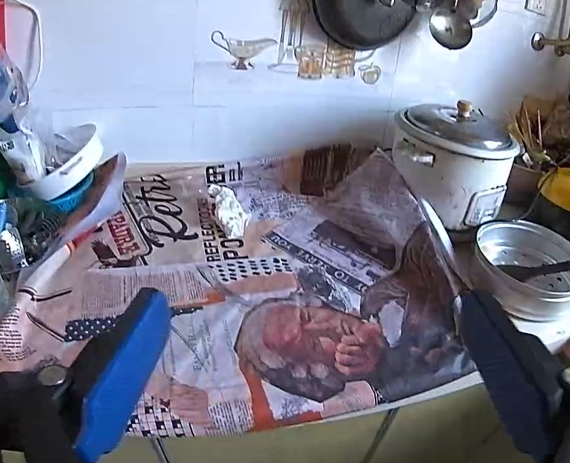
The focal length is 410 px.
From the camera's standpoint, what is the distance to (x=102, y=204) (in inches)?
26.91

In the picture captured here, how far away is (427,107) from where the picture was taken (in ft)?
2.39

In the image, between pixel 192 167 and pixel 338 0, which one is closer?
pixel 338 0

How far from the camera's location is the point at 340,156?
0.90 metres

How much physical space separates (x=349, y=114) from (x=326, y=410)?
63.1cm

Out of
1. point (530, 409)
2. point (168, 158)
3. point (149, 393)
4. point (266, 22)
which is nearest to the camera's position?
point (530, 409)

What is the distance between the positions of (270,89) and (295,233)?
30.3 centimetres

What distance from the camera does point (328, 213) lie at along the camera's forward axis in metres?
0.80

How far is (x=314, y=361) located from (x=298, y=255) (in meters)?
0.22

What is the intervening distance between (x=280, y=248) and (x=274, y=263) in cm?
4.3

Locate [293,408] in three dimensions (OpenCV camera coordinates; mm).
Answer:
(7, 206, 437)

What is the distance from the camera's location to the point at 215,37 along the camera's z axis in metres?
0.71

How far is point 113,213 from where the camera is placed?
695mm

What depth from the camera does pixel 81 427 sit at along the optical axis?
0.07 meters

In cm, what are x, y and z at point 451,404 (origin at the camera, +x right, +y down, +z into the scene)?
(26.0, 28.7, 57.2)

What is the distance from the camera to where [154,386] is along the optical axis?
1.447 feet

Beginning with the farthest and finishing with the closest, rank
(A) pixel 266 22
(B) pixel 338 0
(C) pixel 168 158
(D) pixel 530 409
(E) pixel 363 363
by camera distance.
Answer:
(C) pixel 168 158, (A) pixel 266 22, (B) pixel 338 0, (E) pixel 363 363, (D) pixel 530 409

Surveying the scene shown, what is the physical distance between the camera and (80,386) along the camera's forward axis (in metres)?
0.08

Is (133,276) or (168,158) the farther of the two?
(168,158)

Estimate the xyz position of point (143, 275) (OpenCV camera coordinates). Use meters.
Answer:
(-0.220, 0.071, 0.600)

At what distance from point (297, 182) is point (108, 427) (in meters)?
0.82

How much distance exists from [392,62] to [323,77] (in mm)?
161

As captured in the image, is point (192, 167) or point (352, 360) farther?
point (192, 167)
